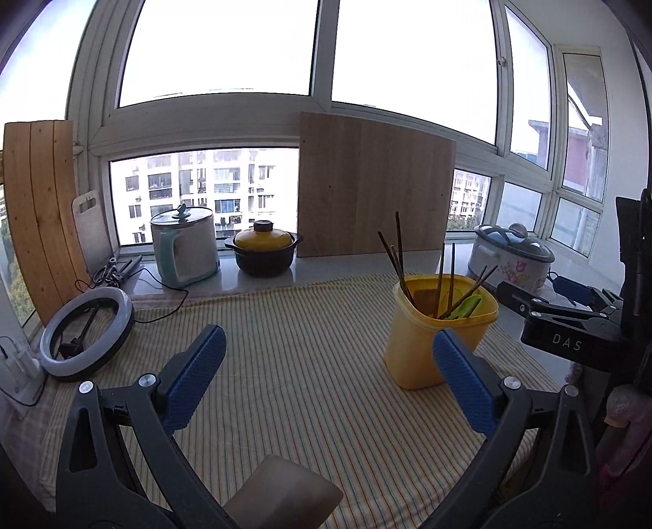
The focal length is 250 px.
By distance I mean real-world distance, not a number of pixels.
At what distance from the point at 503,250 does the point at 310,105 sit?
0.646 metres

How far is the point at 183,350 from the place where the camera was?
1.146ft

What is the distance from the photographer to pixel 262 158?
0.696 metres

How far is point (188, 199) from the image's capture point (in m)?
0.666

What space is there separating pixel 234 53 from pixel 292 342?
0.763 meters

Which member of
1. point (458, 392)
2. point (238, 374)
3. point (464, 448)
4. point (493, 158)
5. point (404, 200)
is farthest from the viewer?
point (493, 158)

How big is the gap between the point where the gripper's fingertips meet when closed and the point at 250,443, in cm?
23.3

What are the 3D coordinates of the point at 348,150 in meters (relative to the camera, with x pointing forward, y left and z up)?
(0.661, -0.061, 0.299)

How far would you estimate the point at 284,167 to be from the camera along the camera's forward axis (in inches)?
28.68

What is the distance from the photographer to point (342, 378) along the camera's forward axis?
34.6cm

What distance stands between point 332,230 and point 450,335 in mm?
645

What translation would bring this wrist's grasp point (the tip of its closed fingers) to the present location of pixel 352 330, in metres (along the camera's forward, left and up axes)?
(0.320, -0.049, -0.102)

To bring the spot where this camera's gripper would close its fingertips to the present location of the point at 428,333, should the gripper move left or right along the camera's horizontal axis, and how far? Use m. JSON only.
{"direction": "right", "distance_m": 0.119}

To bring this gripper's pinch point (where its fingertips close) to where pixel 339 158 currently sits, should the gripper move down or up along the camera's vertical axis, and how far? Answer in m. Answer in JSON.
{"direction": "up", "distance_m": 0.307}

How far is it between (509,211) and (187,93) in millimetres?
1610

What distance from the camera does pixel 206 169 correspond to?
65.2 centimetres

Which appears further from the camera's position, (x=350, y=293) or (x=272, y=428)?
(x=350, y=293)

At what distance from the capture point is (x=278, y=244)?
1.957ft

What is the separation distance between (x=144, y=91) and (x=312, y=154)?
558 mm

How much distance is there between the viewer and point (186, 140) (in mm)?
541

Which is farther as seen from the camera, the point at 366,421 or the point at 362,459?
the point at 366,421

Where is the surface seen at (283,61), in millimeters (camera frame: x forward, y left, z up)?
(562, 126, 569)

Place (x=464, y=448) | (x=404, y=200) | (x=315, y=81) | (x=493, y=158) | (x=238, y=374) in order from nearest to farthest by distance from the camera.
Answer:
(x=464, y=448) < (x=238, y=374) < (x=315, y=81) < (x=404, y=200) < (x=493, y=158)

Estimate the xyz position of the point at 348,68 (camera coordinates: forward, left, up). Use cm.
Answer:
(64.4, -7.0, 61.1)

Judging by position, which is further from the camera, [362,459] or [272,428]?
[272,428]

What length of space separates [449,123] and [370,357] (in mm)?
946

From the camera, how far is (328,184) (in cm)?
68.0
